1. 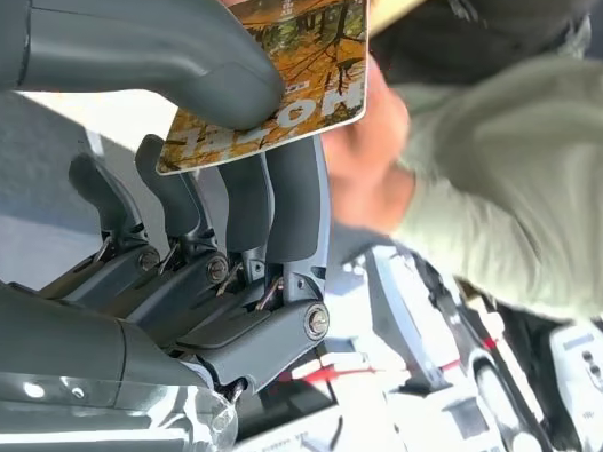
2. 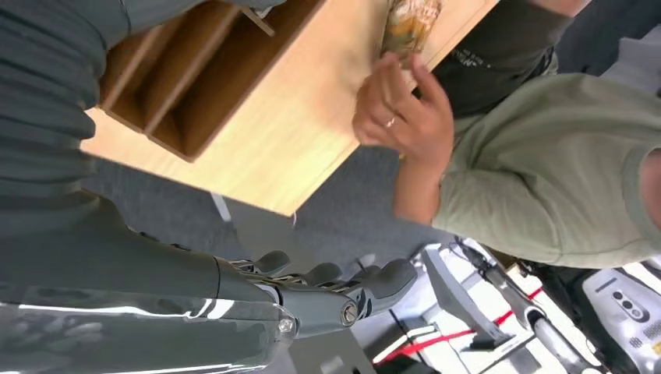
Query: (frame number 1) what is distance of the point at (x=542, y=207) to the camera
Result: That's 26in.
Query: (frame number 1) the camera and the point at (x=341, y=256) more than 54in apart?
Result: yep
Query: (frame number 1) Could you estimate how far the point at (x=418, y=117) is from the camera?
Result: It's about 32in away.
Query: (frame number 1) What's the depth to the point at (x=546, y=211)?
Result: 26in, roughly.
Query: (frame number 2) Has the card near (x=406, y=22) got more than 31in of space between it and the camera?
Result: nope
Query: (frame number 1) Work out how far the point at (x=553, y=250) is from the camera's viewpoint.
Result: Roughly 25in.
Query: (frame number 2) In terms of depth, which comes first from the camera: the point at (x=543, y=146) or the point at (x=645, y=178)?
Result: The point at (x=645, y=178) is nearer the lens.
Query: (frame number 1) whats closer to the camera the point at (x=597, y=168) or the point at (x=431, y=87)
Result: The point at (x=597, y=168), by the look of it.
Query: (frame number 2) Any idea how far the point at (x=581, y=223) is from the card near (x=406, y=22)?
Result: Somewhere around 18in.
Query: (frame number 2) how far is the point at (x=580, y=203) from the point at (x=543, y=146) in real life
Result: Just about 5in.
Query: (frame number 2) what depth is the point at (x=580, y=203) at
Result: Its depth is about 22in.
